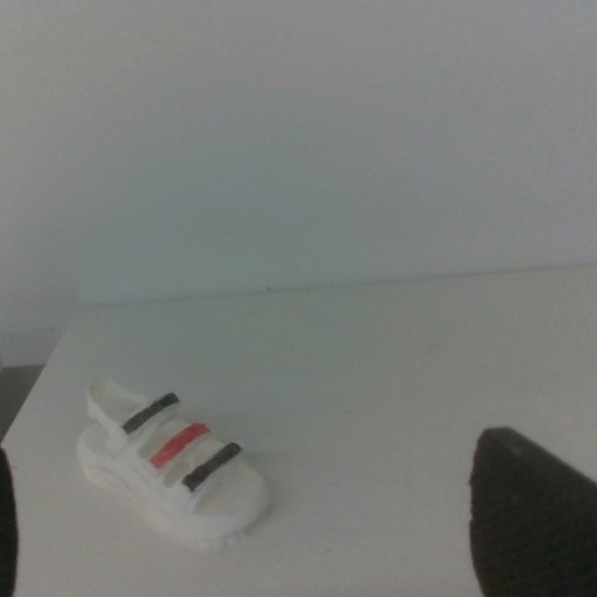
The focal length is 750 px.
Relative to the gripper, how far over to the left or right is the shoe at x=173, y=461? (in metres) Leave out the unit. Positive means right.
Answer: -0.028
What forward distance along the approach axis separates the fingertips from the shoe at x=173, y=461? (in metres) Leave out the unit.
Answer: 0.226
